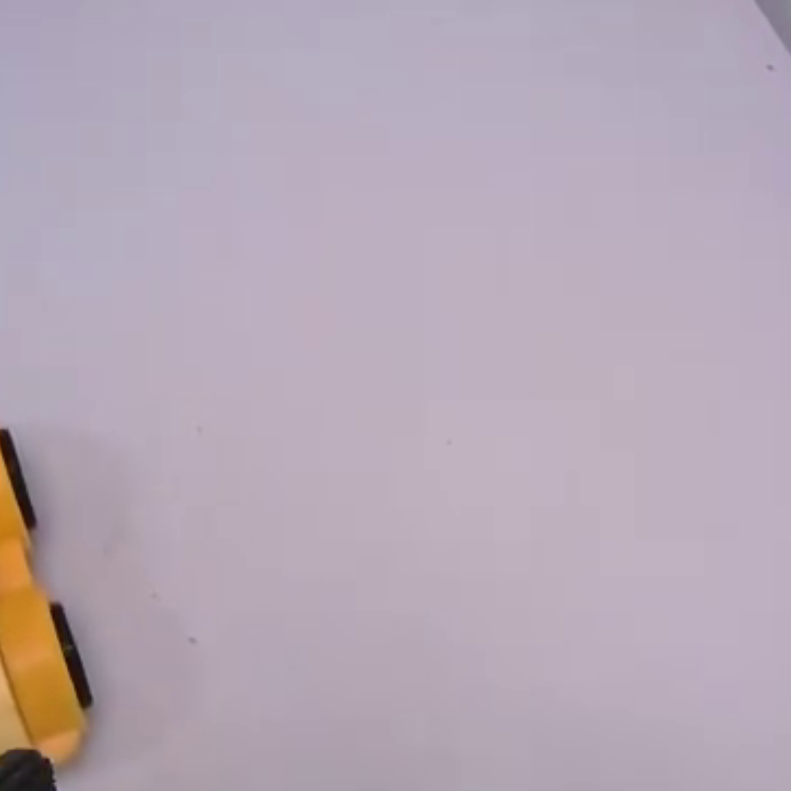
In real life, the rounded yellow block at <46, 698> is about 1.6 inches long.
